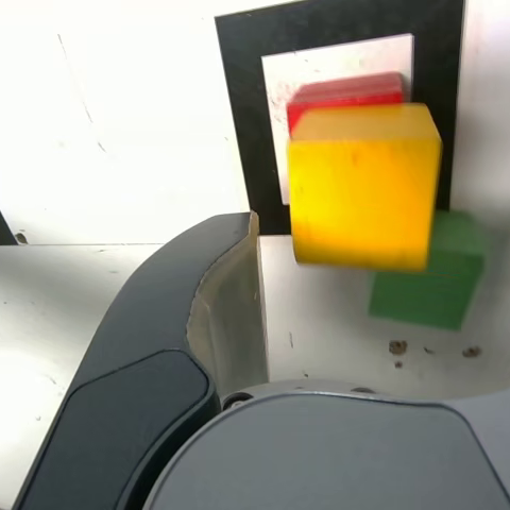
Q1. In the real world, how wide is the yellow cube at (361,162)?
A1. approximately 42 millimetres

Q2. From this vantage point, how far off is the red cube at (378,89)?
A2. approximately 150 millimetres

